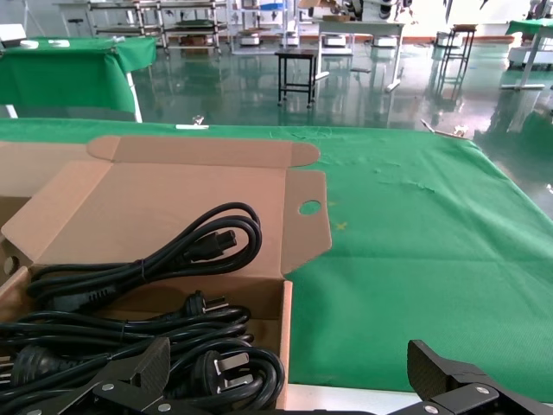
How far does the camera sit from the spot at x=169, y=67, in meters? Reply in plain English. It's about 4.28m away.
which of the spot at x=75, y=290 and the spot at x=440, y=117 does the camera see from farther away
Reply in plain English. The spot at x=440, y=117.
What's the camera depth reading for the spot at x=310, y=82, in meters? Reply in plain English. Looks like 2.68m.
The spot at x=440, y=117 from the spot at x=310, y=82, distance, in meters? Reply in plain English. 1.06m
